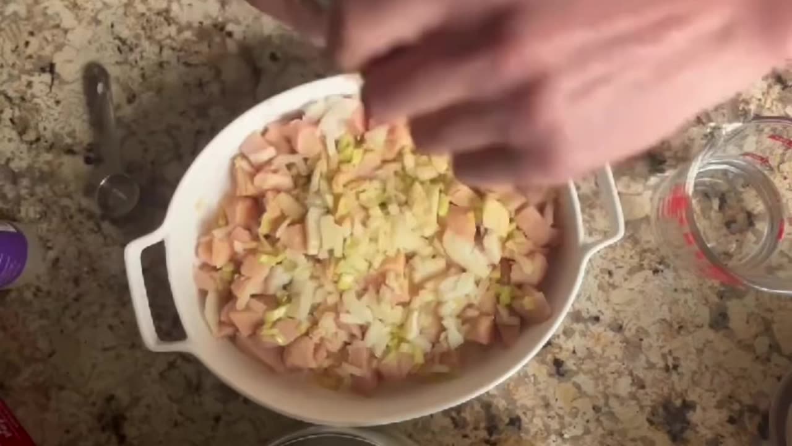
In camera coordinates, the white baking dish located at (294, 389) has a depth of 40.4 inches.
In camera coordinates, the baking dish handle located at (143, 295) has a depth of 39.1 inches.
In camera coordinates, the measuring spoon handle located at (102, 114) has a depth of 42.8 inches.
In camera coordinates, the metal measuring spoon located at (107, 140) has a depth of 42.8 inches.
